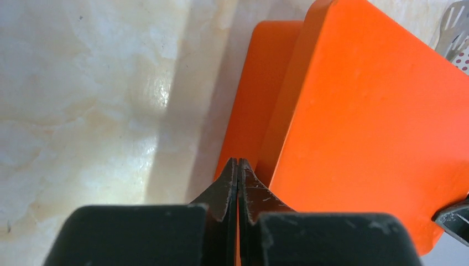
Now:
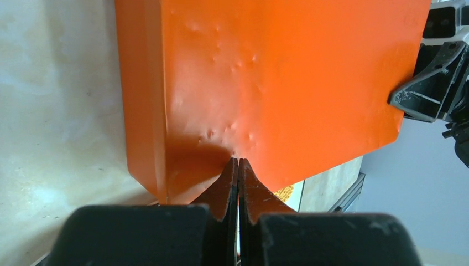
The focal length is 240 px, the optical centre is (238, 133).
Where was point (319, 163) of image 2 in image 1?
hidden
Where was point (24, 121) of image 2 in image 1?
[189, 173]
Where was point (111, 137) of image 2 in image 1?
hidden
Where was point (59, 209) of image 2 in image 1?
hidden
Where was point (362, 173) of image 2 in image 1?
hidden
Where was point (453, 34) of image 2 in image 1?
out of view
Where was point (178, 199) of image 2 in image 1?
hidden
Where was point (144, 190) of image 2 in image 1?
hidden
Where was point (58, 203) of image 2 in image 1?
hidden
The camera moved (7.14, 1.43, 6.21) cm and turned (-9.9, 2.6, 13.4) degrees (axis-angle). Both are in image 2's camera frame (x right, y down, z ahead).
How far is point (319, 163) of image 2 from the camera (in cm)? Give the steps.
In image 1: hidden, so can't triangulate
Estimated depth ≈ 22.3 cm
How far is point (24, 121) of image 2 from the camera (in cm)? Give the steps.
In image 1: (189, 173)
Lens distortion: small
Corrected for the turn = (189, 173) rotated by (9.9, -2.6, -13.4) degrees = (184, 143)
Parallax in x = 184 − 24 = 160 px
Pixels from centre = 184 − 238 = -54 px
Depth = (focal length × move right − pixels from centre × move ahead) / parallax = (240 × 7.14 − (-54) × 6.21) / 160 = (1713.6 − (-335.34)) / 160 = 2048.94 / 160 = 12.8 cm
